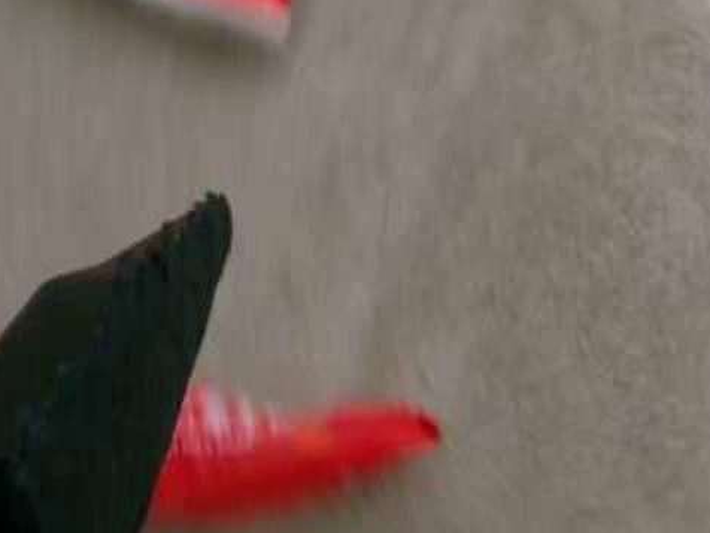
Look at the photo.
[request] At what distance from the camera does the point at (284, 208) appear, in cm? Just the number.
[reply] 40.1
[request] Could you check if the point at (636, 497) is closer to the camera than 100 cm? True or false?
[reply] true
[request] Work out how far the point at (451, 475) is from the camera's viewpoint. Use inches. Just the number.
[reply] 15.2
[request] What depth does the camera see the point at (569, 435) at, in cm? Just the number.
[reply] 40.6
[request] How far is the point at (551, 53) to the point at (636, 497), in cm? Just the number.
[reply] 22.1
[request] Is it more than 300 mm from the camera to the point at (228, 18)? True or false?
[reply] true
